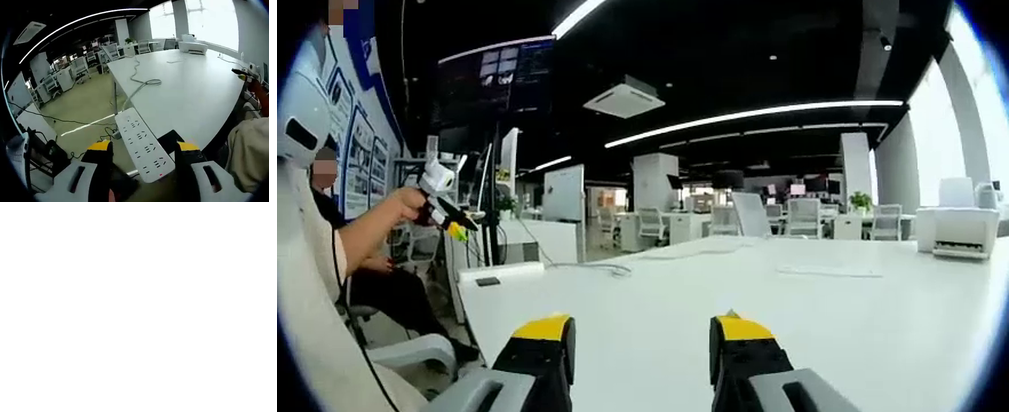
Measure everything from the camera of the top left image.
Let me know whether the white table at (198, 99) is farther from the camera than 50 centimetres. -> no
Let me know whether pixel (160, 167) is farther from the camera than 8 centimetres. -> yes
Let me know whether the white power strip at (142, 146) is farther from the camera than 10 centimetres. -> yes
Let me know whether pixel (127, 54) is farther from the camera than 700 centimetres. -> no
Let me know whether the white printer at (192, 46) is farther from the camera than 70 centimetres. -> yes
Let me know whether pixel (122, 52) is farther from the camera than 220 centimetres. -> yes
